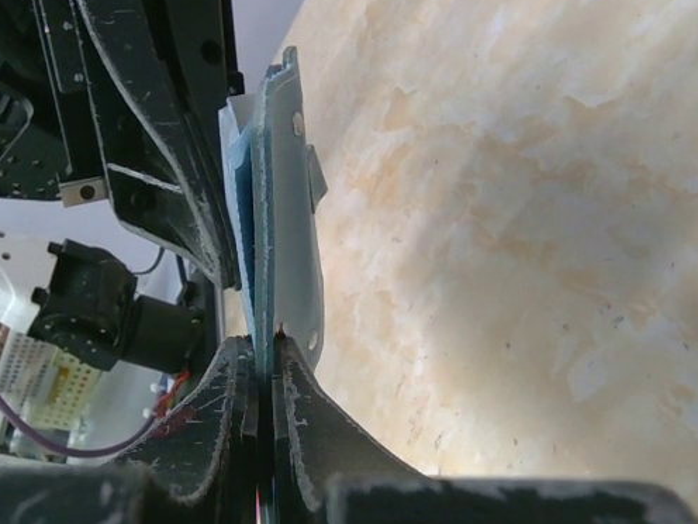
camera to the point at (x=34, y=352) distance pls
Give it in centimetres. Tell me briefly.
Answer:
Seen from the camera, the point at (x=34, y=352) lies at a depth of 89.9 cm.
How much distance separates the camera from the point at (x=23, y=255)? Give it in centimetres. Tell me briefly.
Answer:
Looking through the camera, the point at (x=23, y=255) is about 45.7 cm away.
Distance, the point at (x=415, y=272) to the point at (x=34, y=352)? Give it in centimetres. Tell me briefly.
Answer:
Between the point at (x=415, y=272) and the point at (x=34, y=352), the distance is 80.5 cm.
